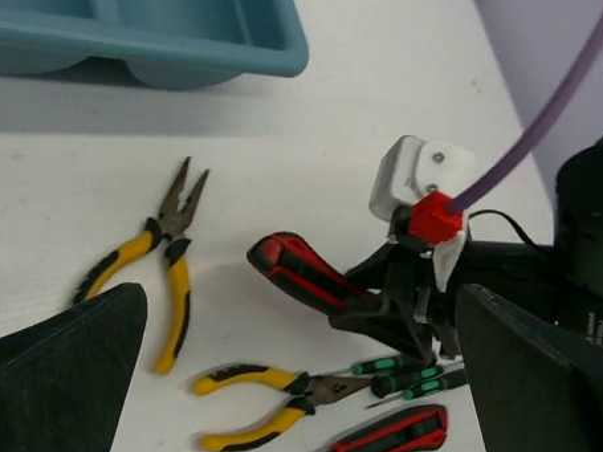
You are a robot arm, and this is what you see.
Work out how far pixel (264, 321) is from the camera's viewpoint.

0.401 m

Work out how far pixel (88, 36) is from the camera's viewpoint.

0.290 m

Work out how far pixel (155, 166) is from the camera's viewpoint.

0.388 m

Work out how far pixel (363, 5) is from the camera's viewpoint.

0.637 m

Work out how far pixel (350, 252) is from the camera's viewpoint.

0.483 m

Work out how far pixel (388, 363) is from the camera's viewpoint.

0.450 m

